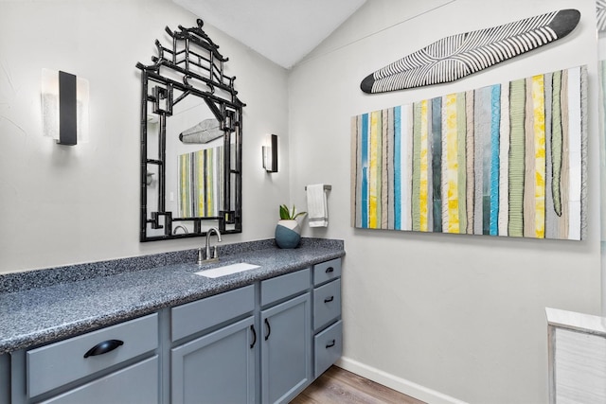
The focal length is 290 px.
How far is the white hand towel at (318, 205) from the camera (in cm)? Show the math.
Endpoints: (318, 183), (318, 227)
Physical size: about 36.9 cm
Size in the image = 227 - 183 = 44 px
Distance from the camera = focal length * physical size / size in the image = 290 * 36.9 / 44 = 243.2 cm
